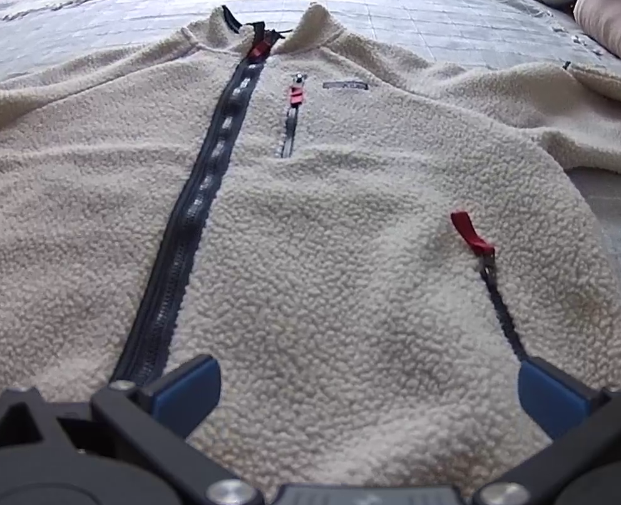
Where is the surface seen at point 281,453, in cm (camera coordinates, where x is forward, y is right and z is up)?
(18.6, -1.4, -8.6)

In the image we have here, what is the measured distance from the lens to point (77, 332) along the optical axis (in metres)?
0.235

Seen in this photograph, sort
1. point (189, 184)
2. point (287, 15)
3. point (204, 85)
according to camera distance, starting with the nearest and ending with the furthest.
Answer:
point (189, 184), point (204, 85), point (287, 15)

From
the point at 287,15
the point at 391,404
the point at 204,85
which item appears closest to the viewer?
the point at 391,404

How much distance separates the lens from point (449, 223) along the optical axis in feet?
0.946

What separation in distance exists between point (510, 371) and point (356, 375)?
0.250 ft

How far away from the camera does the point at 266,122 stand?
38.8 centimetres

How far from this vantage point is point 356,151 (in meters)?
0.350

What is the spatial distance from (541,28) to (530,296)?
70.4 cm

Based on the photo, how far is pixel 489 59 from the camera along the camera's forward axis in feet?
1.834

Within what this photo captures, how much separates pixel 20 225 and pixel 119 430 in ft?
0.937

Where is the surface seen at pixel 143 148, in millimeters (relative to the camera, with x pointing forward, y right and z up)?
(356, -137, 84)

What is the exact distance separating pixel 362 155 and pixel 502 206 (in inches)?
4.50

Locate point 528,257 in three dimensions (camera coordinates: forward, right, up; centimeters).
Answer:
(26.2, 13.2, -0.3)

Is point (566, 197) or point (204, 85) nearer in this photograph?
point (566, 197)

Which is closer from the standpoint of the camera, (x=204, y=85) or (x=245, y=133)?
(x=245, y=133)

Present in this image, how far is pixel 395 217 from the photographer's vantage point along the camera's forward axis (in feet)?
0.955

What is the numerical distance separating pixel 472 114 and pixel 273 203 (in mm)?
192

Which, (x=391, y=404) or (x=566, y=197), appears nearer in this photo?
(x=391, y=404)

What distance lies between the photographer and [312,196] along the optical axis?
30.7cm

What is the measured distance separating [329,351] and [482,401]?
7.8cm

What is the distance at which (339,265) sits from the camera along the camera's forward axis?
265 millimetres

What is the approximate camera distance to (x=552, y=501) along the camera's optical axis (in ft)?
0.173
